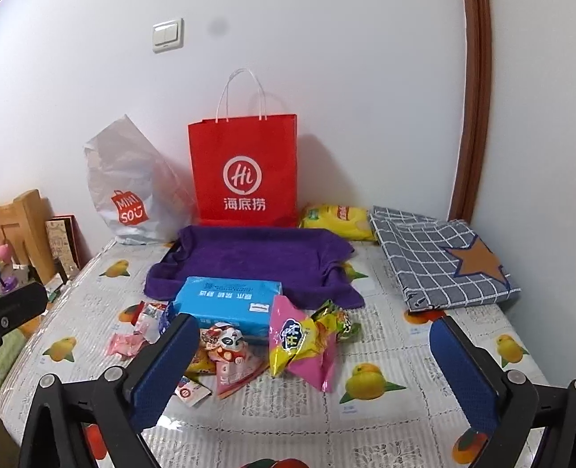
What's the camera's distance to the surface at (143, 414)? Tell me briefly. Close to 58 mm.
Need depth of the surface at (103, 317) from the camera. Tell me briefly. Roughly 401 mm.
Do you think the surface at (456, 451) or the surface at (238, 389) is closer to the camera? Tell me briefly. The surface at (456, 451) is closer.
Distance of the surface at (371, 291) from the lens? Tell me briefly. I'd estimate 462 mm.
